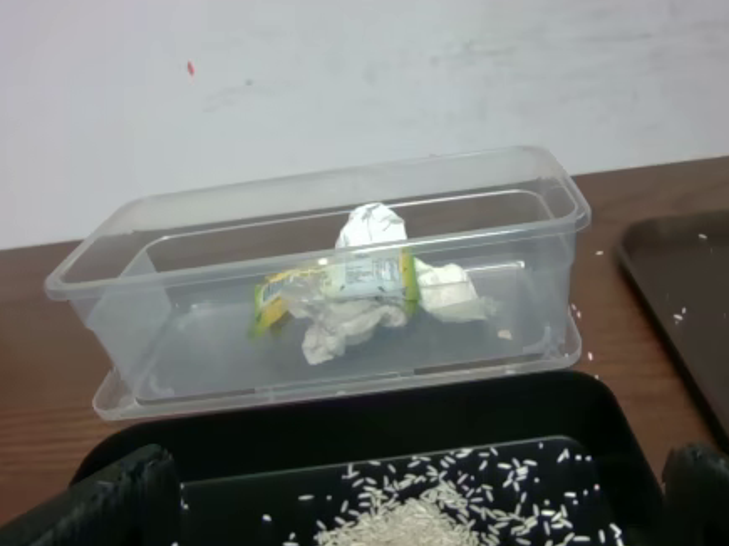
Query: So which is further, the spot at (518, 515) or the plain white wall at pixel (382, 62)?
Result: the plain white wall at pixel (382, 62)
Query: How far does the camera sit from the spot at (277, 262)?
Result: 316 millimetres
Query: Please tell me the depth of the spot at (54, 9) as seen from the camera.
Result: 546 millimetres
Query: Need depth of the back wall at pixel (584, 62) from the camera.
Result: 536 millimetres
